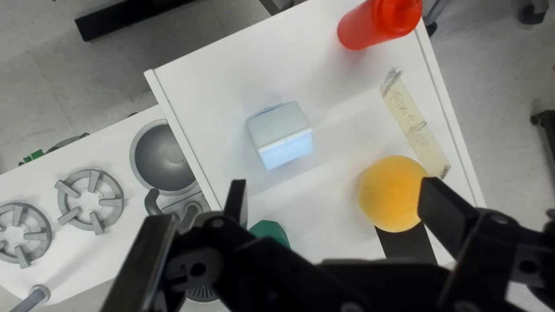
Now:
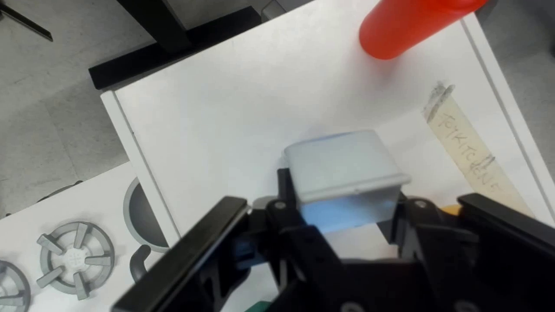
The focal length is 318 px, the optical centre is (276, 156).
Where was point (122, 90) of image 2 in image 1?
[160, 68]
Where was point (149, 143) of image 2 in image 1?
[181, 109]
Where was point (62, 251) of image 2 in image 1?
[78, 194]
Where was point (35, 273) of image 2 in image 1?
[54, 213]
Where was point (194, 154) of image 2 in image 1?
[215, 118]
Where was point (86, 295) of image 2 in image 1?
[102, 231]
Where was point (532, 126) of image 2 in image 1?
[493, 86]
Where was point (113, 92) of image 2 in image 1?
[153, 71]
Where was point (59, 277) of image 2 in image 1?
[76, 216]
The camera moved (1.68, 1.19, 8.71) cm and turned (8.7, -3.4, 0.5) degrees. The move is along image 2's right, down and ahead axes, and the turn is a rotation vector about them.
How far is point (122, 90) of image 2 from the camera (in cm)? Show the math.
Same point in image 1: (160, 68)
Lens distortion: small
Without the rotation = (160, 68) rotated by (-8.7, 3.4, -0.5) degrees = (183, 120)
Disparity in x = 183 - 122 = 61 px
Pixels from centre = 183 - 276 = -93 px
Depth = (focal length · move right - pixels from centre · move ahead) / disparity = (318 · 1.68 - (-93) · 8.71) / 61 = (534.24 - (-810.03)) / 61 = 1344.27 / 61 = 22.0 cm
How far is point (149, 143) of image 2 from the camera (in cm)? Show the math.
Same point in image 1: (181, 109)
Lens distortion: small
Without the rotation = (181, 109) rotated by (-8.7, 3.4, -0.5) degrees = (202, 159)
Disparity in x = 202 - 149 = 53 px
Pixels from centre = 202 - 276 = -74 px
Depth = (focal length · move right - pixels from centre · move ahead) / disparity = (318 · 1.68 - (-74) · 8.71) / 53 = (534.24 - (-644.54)) / 53 = 1178.78 / 53 = 22.2 cm
